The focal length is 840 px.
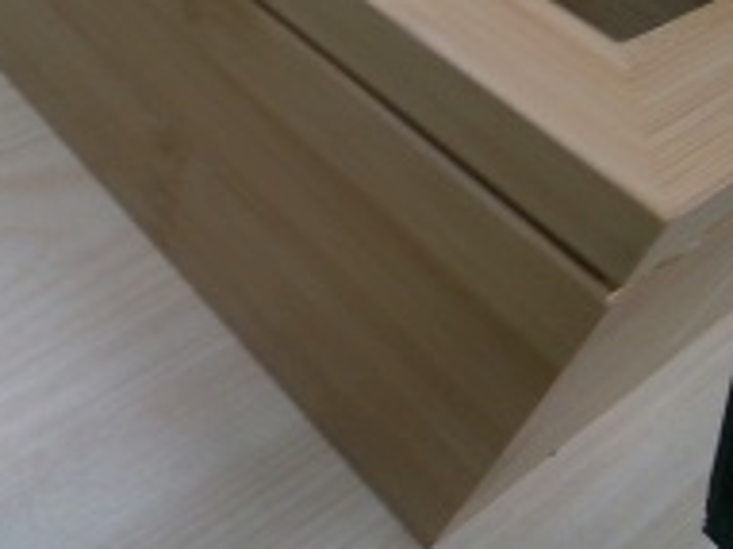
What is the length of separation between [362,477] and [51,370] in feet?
0.218

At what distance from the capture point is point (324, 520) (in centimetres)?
15.7

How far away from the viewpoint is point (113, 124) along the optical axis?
0.597 ft

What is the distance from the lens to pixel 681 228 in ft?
0.334

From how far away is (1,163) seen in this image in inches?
7.77

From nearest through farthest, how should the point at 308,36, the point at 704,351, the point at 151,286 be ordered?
the point at 308,36 → the point at 151,286 → the point at 704,351

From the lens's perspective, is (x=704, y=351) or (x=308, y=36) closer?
(x=308, y=36)

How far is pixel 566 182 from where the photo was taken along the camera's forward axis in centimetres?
10.3

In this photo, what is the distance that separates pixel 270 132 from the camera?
14.1 cm

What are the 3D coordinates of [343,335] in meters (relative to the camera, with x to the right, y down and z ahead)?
(-0.005, 0.011, 0.149)

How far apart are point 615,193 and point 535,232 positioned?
1.3cm

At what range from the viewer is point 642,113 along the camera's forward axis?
0.356 ft

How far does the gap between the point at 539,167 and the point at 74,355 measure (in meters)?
0.106

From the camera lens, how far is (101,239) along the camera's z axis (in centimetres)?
18.8

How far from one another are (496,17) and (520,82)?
0.014m

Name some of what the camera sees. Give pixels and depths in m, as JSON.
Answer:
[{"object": "tea box", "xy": [343, 220], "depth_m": 0.136}]

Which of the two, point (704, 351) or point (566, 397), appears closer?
point (566, 397)

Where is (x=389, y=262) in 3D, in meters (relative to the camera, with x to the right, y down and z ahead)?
(0.003, -0.002, 0.132)
